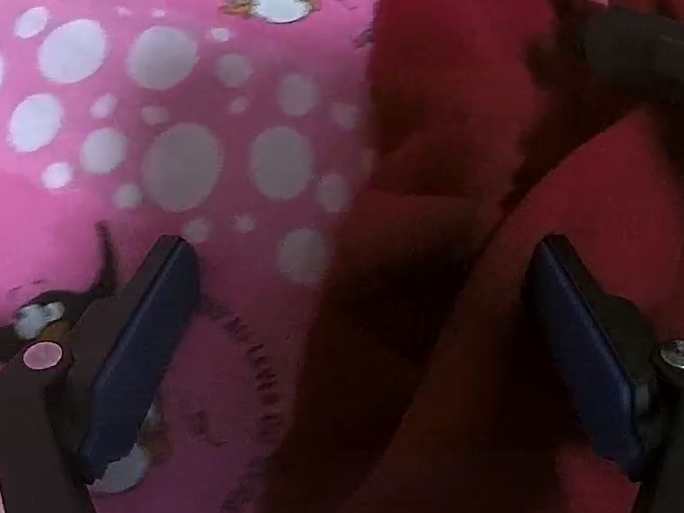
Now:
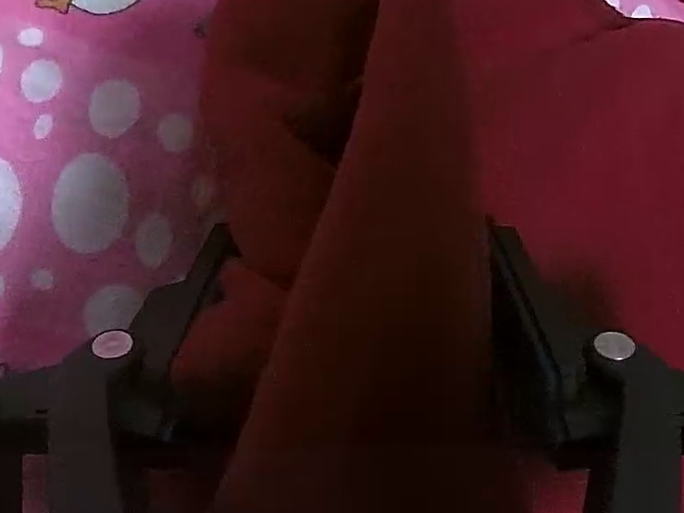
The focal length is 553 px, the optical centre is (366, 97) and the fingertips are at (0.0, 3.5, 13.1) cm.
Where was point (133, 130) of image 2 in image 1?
[313, 111]
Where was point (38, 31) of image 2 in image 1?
[225, 31]
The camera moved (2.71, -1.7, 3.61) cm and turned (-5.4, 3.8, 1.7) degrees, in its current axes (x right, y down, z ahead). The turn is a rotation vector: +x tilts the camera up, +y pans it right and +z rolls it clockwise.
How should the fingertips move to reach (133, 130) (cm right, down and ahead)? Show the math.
Same point in image 1: (313, 111)
Lens distortion: too large to triangulate
Estimated depth ≈ 11.6 cm
Right of the camera ≈ -5.2 cm
Down from the camera ≈ 0.7 cm
Offset = (right, down, depth) - fingertips = (-5.2, 0.7, 11.6) - (0.0, 3.5, 13.1) = (-5.2, -2.8, -1.5) cm
Between the fingers? no
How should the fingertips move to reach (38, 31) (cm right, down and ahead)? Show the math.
Same point in image 1: (225, 31)
Lens distortion: too large to triangulate
Estimated depth ≈ 11.7 cm
Right of the camera ≈ -8.0 cm
Down from the camera ≈ -1.6 cm
Offset = (right, down, depth) - fingertips = (-8.0, -1.6, 11.7) - (0.0, 3.5, 13.1) = (-8.0, -5.1, -1.4) cm
Between the fingers? no
